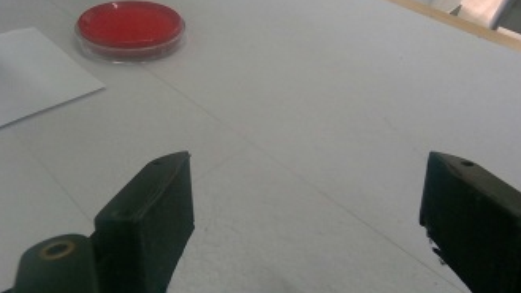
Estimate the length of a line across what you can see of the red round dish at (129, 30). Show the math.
True size ≈ 7.4 cm
Opposite edges: (76, 30), (182, 30)
Size in pixels = 182 − 76 = 106 px
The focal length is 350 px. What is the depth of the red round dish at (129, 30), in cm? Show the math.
Distance from the camera = focal length × true size ÷ size in pixels = 350 × 7.4 ÷ 106 = 24.4 cm
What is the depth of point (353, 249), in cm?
16.1
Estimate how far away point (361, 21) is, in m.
0.353
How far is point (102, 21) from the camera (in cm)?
25.9
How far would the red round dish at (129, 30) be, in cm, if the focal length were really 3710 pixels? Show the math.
Distance from the camera = focal length × true size ÷ size in pixels = 3710 × 7.4 ÷ 106 = 259.0 cm
